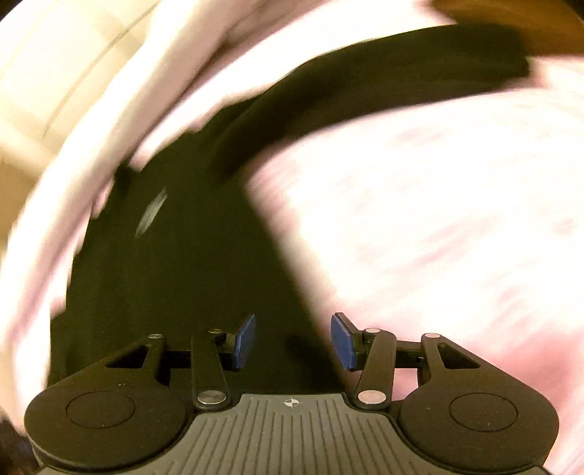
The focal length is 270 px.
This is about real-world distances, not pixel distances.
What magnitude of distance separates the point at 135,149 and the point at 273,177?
40.5 cm

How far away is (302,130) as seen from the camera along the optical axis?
10.89 inches

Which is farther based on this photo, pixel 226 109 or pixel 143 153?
pixel 143 153

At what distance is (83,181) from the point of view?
0.507 metres

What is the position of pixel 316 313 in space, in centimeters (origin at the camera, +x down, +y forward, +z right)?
(4.5, 20.2, 1.7)

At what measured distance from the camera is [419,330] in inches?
6.52

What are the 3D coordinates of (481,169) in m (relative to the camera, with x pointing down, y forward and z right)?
(-0.071, 0.181, 0.160)

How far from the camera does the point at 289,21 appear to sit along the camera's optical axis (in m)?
0.431

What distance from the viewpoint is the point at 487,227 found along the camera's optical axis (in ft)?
0.544

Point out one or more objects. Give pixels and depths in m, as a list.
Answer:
- duvet [120, 95]: 0.438 m
- jacket [183, 278]: 0.251 m

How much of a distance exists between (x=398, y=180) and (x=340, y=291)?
107 mm

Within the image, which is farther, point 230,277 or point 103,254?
point 103,254

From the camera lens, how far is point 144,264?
0.273 meters

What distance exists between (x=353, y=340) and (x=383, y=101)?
25.1cm

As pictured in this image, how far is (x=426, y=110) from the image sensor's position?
226 millimetres

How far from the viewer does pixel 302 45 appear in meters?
0.369

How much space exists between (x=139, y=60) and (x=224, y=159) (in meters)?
0.462

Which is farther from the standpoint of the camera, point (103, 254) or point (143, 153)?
point (143, 153)
